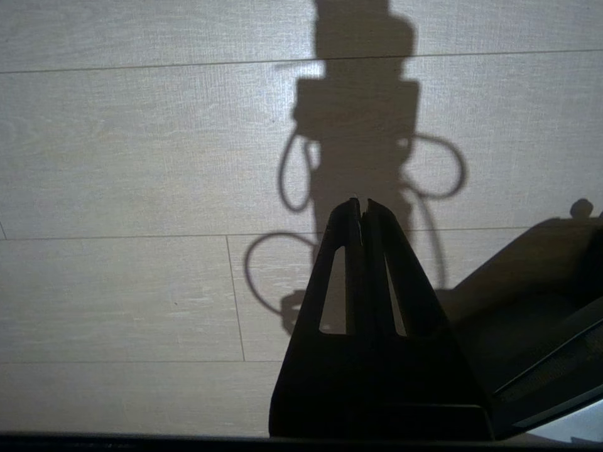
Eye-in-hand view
1. camera to point (x=52, y=71) distance pls
45.4 cm.
2. Can you tell if point (x=100, y=301) is more than 26 cm away from the camera?
yes
3. distance point (x=52, y=71) and point (x=100, y=301)
It's about 29.2 cm.
4. Estimate the camera's range to point (x=441, y=206).
I'd estimate 47.6 cm.
5. Is the camera more than 100 cm away from point (x=254, y=280)?
no
6. Point (x=392, y=103) vs point (x=196, y=245): is the first one nearer the camera?
yes
7. More than 26 cm between the camera and point (x=225, y=323)?
yes
8. Tell me the distance between point (x=254, y=280) and point (x=392, y=103).
My estimate is 27.6 cm.
